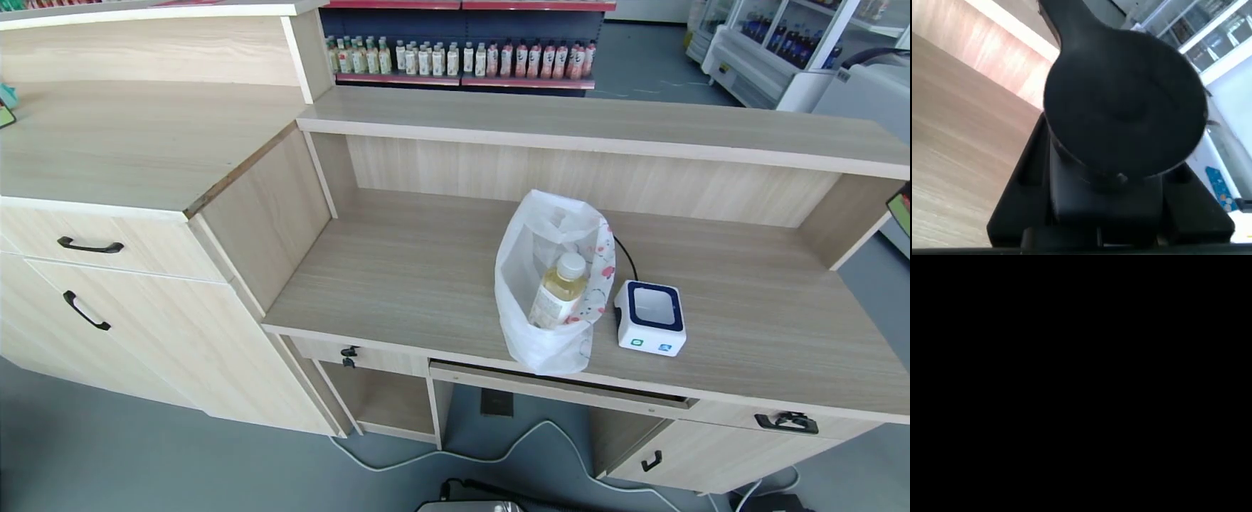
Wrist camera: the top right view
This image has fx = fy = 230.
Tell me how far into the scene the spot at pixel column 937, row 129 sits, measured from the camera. approximately 449 millimeters
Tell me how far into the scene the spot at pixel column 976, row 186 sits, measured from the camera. approximately 438 millimeters
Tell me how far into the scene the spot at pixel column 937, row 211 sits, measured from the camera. approximately 372 millimeters
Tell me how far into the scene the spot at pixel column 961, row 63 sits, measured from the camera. approximately 598 millimeters
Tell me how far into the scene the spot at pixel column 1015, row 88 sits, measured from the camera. approximately 660 millimeters
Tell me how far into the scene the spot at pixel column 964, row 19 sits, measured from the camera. approximately 522 millimeters
